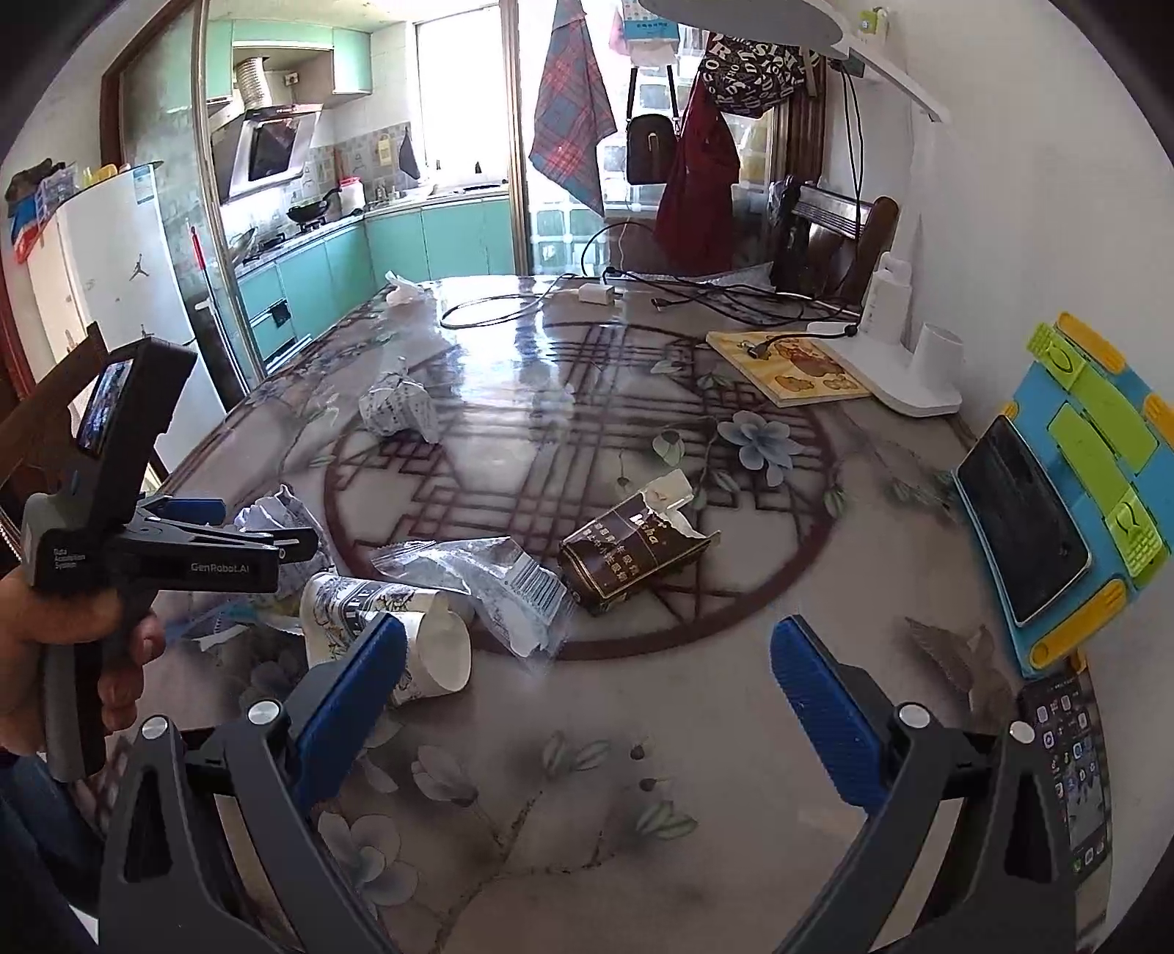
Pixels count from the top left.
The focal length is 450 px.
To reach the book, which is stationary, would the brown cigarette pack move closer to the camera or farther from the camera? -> farther
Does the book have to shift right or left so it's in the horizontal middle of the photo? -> left
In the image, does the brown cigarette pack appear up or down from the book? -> down
